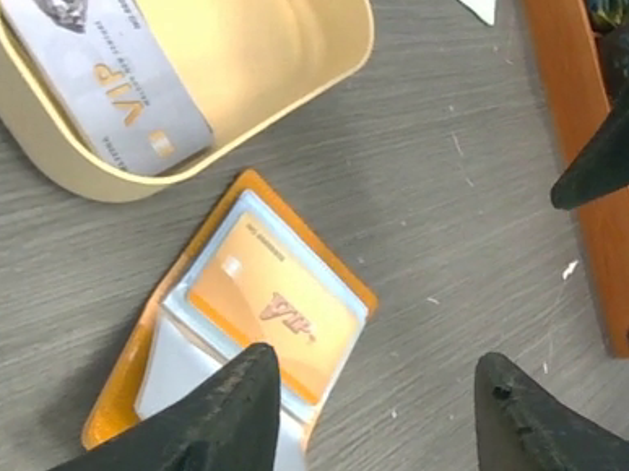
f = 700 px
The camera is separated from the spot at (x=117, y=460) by 0.085 metres.
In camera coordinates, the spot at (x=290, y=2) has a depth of 0.386 metres.
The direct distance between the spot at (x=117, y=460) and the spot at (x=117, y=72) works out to 0.244 metres.
